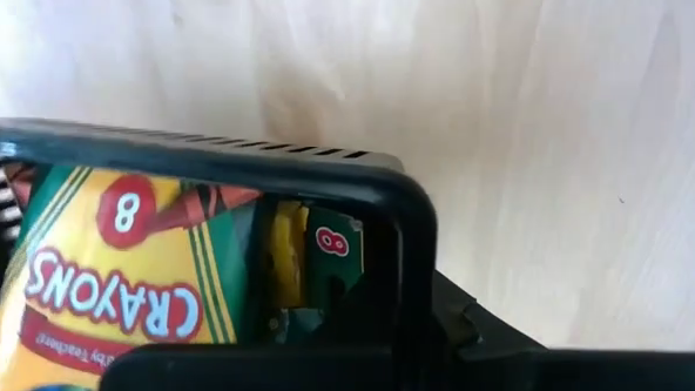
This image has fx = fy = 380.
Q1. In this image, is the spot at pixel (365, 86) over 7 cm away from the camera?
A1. Yep

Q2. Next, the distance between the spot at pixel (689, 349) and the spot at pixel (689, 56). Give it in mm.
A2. 122

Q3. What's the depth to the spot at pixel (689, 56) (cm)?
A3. 11.6

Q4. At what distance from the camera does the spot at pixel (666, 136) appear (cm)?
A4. 12.6

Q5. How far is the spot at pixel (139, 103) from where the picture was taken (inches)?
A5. 7.0

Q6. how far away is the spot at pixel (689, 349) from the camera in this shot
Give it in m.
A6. 0.155

